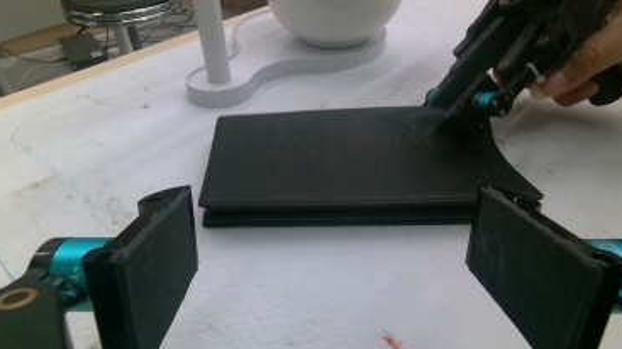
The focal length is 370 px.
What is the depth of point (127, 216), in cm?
21.8
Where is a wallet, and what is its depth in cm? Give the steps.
Location: (348, 166)
Edges: (207, 167), (510, 164)
Apparent size = sqrt((510 - 207)^2 + (167 - 164)^2) = 303 px
Actual size: about 18.4 cm
Depth = focal length * actual size / apparent size = 370 * 18.4 / 303 = 22.5 cm
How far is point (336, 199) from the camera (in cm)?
20.2
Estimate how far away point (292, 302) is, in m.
0.175
